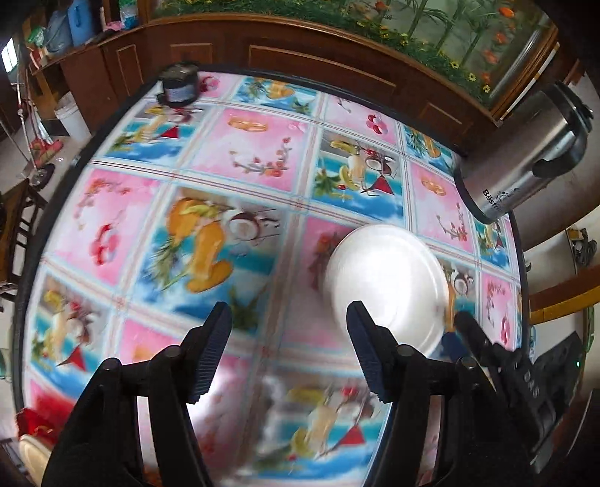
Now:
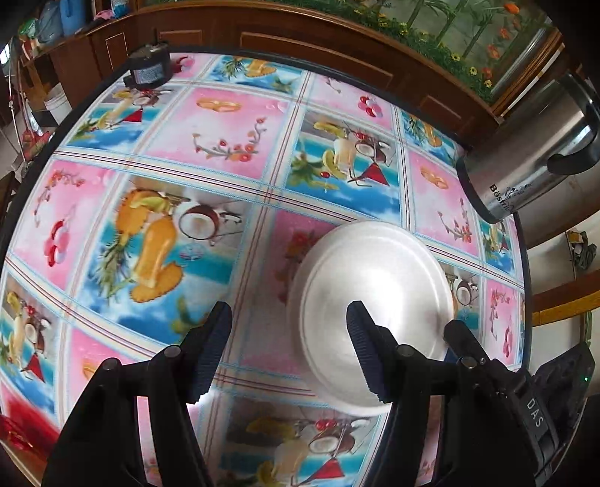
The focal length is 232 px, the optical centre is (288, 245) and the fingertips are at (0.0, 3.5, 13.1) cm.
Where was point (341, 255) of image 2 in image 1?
[360, 250]
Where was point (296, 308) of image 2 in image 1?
[325, 295]
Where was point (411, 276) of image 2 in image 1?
[415, 272]
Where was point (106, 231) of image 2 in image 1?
[159, 233]
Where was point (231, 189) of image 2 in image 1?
[267, 200]
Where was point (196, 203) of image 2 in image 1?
[240, 211]
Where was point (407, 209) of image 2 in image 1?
[410, 213]
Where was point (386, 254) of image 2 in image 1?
[393, 249]
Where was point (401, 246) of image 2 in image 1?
[406, 246]
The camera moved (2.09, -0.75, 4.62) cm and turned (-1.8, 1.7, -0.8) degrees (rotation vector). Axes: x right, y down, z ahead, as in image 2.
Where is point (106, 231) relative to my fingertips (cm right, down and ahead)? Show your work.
In image 1: (159, 233)
Lens distortion: too large to triangulate
Depth by eye ~ 15.2 cm
Right of the camera ~ -15.5 cm
Down from the camera ~ -1.2 cm
From the fingertips = (right, down, depth) - fingertips = (-15.5, -1.2, 15.2) - (0.0, 3.5, 13.1) = (-15.5, -4.7, 2.1) cm
Between the fingers? no
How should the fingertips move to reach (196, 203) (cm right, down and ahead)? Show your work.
In image 1: (240, 211)
Lens distortion: too large to triangulate
Depth by eye ~ 17.7 cm
Right of the camera ~ -7.5 cm
Down from the camera ~ -3.4 cm
From the fingertips = (right, down, depth) - fingertips = (-7.5, -3.4, 17.7) - (0.0, 3.5, 13.1) = (-7.5, -6.9, 4.6) cm
Between the fingers? no
